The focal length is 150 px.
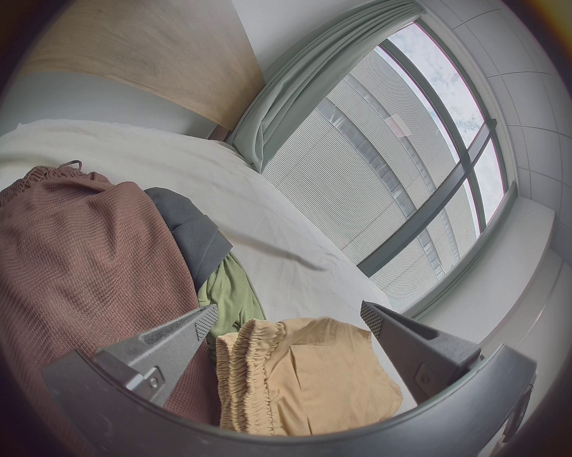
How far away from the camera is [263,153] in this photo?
94.0cm

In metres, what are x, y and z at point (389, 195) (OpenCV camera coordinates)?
(0.854, -0.284, 1.105)

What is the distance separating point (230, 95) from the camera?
0.595 meters

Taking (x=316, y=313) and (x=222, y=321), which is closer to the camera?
(x=222, y=321)

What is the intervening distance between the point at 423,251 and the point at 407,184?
695mm

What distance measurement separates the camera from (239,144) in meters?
0.863

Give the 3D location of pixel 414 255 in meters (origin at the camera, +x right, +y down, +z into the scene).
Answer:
(1.261, 0.256, 1.228)

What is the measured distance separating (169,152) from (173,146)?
0.049 metres

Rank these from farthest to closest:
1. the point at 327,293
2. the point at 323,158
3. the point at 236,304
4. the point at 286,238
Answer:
the point at 323,158 > the point at 286,238 > the point at 327,293 > the point at 236,304

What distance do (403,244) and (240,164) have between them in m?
1.427

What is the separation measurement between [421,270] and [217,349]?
1933 mm

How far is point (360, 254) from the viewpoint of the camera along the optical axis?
1318mm

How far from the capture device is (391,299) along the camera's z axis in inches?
55.69

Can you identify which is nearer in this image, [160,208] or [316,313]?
[160,208]

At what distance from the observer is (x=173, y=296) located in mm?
114

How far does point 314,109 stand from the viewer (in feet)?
2.598

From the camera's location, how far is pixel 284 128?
857 mm

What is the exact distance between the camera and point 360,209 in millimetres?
1155

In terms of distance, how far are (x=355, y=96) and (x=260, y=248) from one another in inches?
49.52

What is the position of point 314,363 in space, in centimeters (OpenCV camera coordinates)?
(3.7, 17.5, 15.9)

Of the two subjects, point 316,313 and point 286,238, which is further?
point 286,238

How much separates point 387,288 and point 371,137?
1426mm

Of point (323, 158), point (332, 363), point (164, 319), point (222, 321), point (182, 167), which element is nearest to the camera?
point (164, 319)
